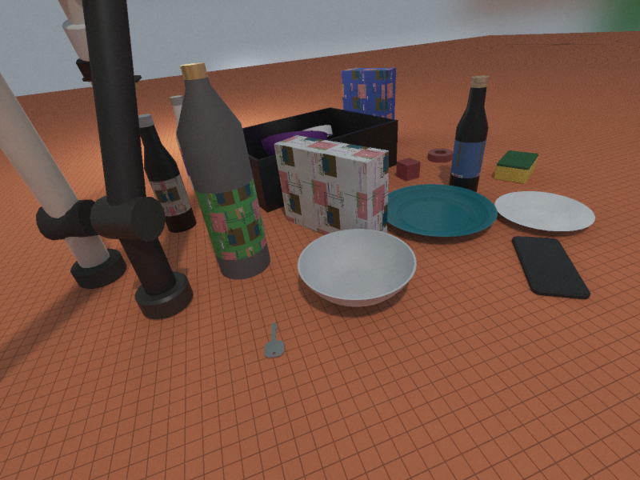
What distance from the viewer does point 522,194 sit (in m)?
0.67

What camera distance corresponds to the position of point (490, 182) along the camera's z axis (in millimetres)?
759

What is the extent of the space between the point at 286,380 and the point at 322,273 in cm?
18.1

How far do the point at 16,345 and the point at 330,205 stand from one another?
19.94 inches

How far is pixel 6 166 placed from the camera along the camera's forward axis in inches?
50.05

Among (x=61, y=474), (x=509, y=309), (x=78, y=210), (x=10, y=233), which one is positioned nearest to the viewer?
(x=61, y=474)

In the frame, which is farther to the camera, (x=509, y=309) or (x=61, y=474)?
(x=509, y=309)

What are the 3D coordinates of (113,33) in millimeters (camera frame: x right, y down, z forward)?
(-231, -231, 365)

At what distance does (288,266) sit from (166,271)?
0.19 meters

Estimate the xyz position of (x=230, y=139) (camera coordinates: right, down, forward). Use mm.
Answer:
(-118, -132, 428)

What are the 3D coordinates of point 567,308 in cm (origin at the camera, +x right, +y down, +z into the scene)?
(32.2, 8.9, 42.4)

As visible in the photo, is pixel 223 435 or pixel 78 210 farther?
pixel 78 210

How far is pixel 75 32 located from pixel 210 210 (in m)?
0.43

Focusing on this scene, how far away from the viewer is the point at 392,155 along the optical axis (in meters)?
0.88

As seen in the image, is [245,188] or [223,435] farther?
[245,188]

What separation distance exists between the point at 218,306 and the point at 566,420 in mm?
430

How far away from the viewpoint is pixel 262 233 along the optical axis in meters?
0.53

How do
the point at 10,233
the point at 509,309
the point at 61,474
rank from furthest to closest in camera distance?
1. the point at 10,233
2. the point at 509,309
3. the point at 61,474

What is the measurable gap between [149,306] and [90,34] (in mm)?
335

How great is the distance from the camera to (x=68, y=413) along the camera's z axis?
1.194 feet

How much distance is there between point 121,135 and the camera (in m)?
0.39

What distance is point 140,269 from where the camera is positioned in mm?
442

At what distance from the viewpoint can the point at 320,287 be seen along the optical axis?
0.48 meters
